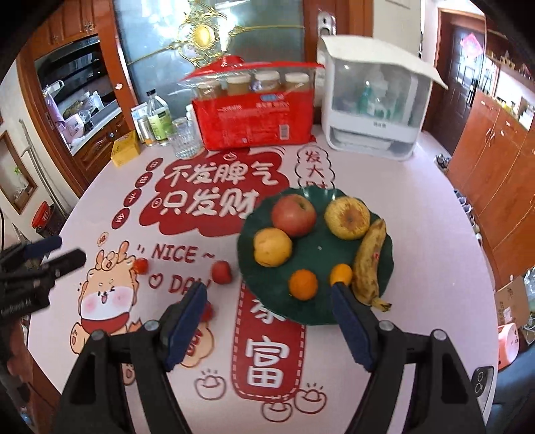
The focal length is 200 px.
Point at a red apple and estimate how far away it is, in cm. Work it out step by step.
Position in the image: (293, 215)
Endpoints: (275, 203), (313, 227)
Apparent size = sqrt((313 - 275)^2 + (227 - 203)^2) = 45 px
Actual size: about 6.6 cm
Distance = focal length * actual size / apparent size = 200 * 6.6 / 45 = 29.3 cm
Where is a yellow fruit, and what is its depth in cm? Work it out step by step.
Position in the image: (273, 246)
Endpoints: (273, 227), (273, 267)
Apparent size = 267 - 227 = 40 px
Actual size: about 5.3 cm
Distance = focal length * actual size / apparent size = 200 * 5.3 / 40 = 26.5 cm
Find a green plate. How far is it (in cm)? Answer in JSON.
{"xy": [321, 253], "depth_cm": 30.0}
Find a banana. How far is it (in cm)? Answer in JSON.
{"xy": [369, 264], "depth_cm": 24.8}
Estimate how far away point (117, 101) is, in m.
0.497
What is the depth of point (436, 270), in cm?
26.7
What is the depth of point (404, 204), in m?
0.359
